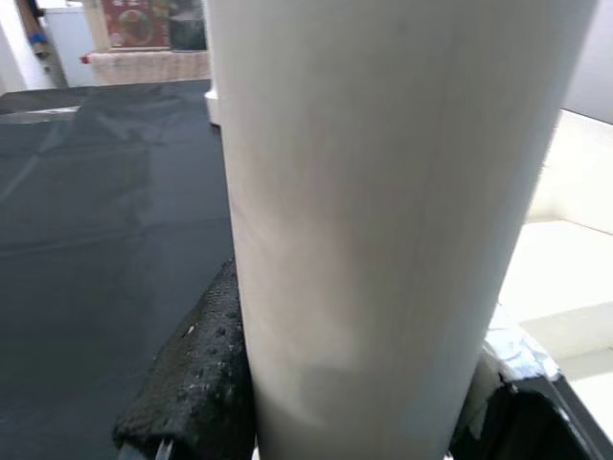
depth check: the surface at (98, 79) beyond the surface at (538, 395)? Format: JSON

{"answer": true}

Which has more distance from the camera: the surface at (140, 81) or the surface at (340, 171)? Format: JSON

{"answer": "surface at (140, 81)"}

Of the surface at (184, 330) and the surface at (582, 299), which sits deeper in the scene? Format: JSON

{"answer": "surface at (582, 299)"}

Find the distance between the surface at (98, 79) and the surface at (184, 330). Answer in inches. Format: JSON

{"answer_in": 55.8}

